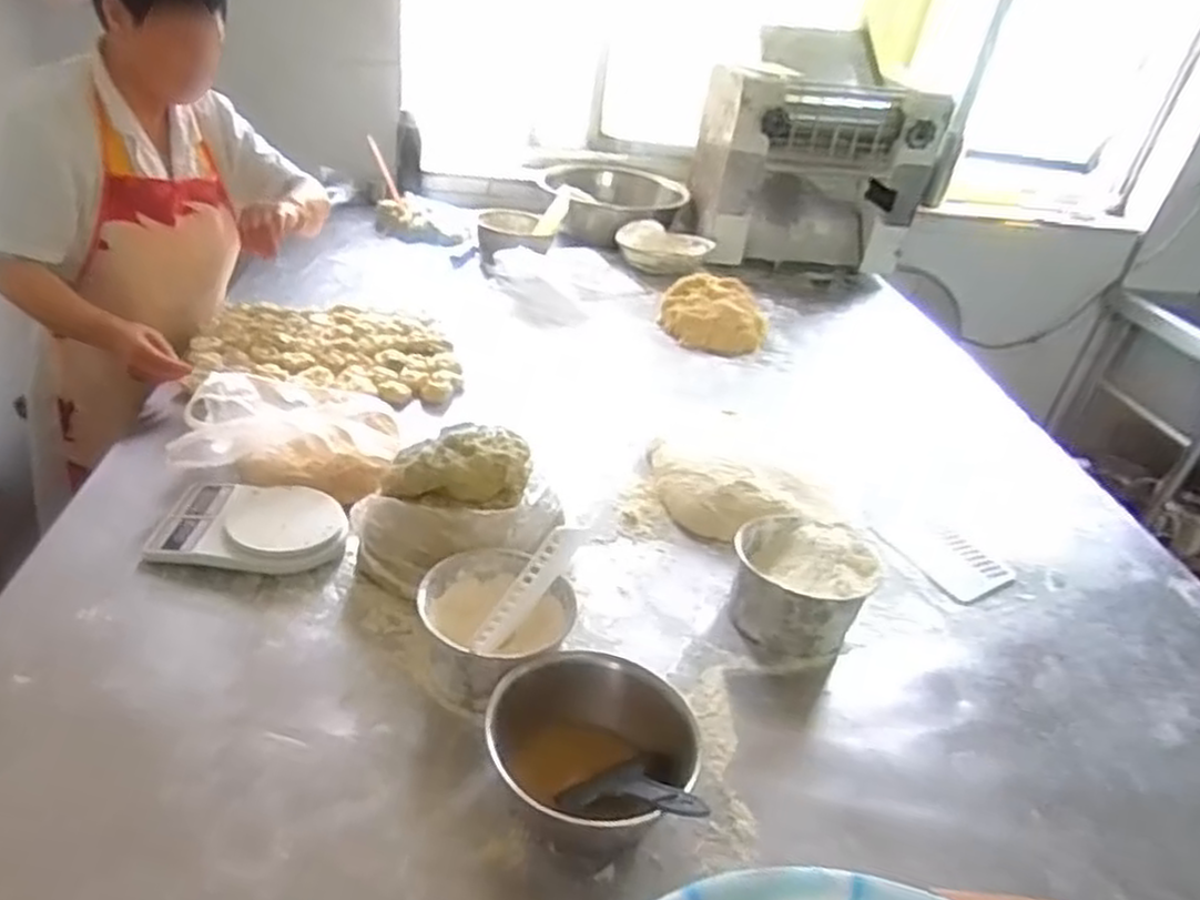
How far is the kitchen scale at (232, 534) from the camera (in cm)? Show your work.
Opposite edges: (157, 526), (349, 533)
Actual size ≈ 22.7 cm
Size in the image = √((349 − 157)² + (533 − 526)²) = 192 px
Focal length ≈ 830 px
Distance = focal length × actual size / size in the image = 830 × 22.7 / 192 = 98.1 cm
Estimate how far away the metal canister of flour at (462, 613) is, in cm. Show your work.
Opposite edges: (482, 549), (482, 713)
Actual size ≈ 16.5 cm
Size in the image = 713 − 549 = 164 px
Distance = focal length × actual size / size in the image = 830 × 16.5 / 164 = 83.5 cm
